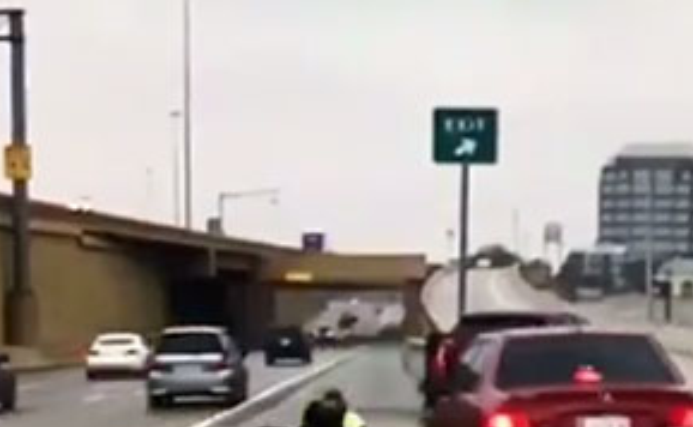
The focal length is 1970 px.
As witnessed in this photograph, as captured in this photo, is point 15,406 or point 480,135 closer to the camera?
point 15,406

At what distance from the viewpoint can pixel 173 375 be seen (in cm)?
3525

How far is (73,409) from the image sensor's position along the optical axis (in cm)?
3573

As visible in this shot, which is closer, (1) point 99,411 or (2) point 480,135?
(1) point 99,411

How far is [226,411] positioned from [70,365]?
38.6 metres

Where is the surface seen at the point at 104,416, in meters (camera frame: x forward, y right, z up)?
(32.84, -3.98, -3.34)

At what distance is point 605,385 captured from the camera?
14.9m

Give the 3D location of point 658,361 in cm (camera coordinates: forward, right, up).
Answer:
(1549, 247, -117)

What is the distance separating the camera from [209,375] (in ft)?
116

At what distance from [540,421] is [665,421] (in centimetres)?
96

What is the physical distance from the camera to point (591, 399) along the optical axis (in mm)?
14707

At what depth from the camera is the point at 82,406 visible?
36.7 metres

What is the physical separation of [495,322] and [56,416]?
8364 mm

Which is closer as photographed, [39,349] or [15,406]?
[15,406]

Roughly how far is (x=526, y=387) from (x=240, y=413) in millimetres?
18202

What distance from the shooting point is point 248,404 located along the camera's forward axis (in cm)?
3652

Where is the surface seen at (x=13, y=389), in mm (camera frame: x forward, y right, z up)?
(36518, -6069, -3224)

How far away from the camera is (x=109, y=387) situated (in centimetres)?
4760

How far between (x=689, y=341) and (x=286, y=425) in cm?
3597

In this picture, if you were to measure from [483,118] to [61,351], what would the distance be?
21000 mm

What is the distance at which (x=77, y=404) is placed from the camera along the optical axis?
124 ft
